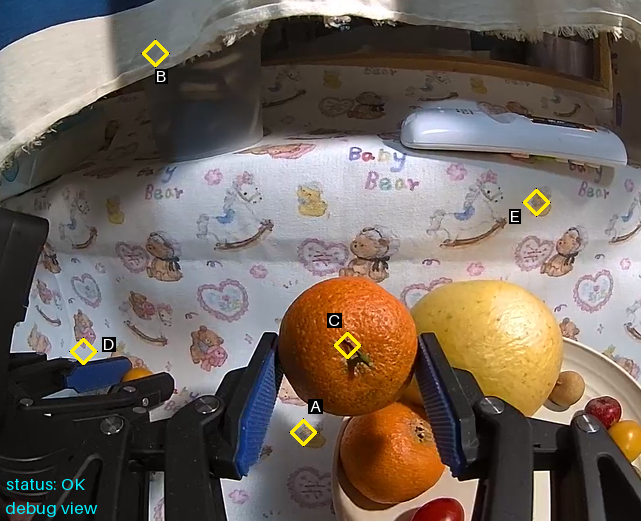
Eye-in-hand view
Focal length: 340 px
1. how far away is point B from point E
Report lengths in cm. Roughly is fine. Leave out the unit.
22
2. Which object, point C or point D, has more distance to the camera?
point D
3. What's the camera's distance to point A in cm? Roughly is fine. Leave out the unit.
18
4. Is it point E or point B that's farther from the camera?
point E
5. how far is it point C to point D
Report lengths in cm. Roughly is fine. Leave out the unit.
27
